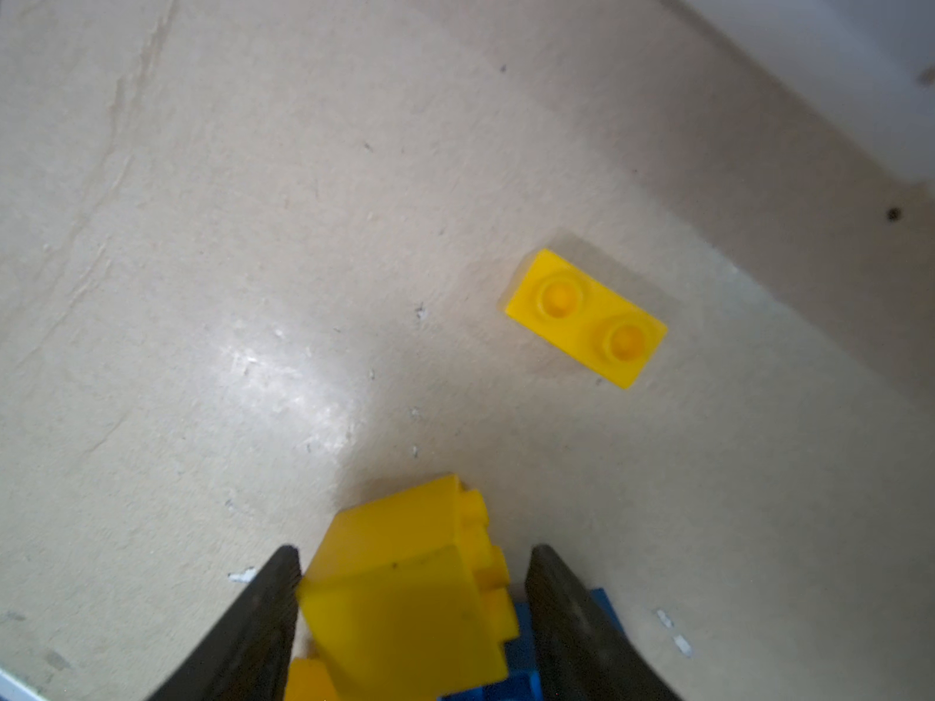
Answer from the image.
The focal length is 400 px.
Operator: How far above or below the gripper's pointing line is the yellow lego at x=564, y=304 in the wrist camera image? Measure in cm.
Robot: 5.6 cm up
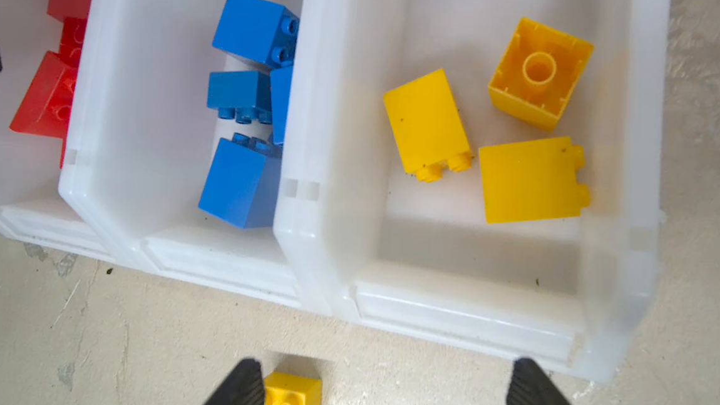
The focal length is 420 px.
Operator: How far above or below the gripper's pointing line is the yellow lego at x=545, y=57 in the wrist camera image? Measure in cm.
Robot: 3.9 cm up
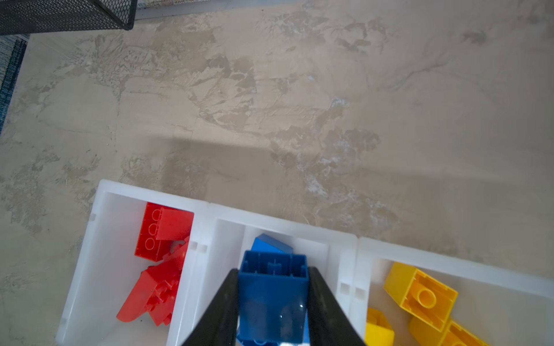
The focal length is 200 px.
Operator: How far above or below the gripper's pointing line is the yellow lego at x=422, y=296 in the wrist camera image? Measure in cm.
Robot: 7.2 cm down
